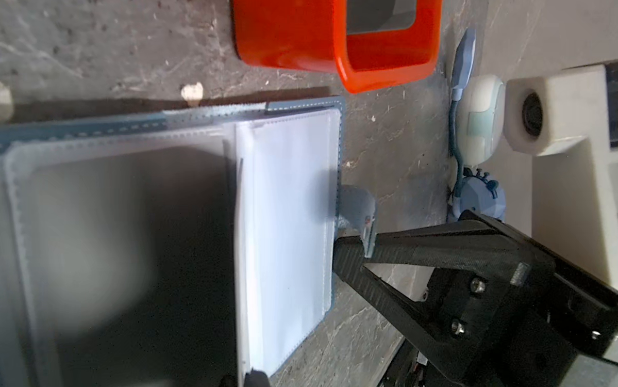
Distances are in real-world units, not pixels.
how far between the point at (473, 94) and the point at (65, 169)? 42.7 centimetres.
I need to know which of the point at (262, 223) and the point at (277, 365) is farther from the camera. The point at (277, 365).
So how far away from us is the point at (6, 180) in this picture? 5.2 centimetres.
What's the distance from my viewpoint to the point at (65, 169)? 6.1 centimetres.
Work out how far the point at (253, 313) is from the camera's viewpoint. 12.6 centimetres.
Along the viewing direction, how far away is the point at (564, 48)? 57.3 centimetres.
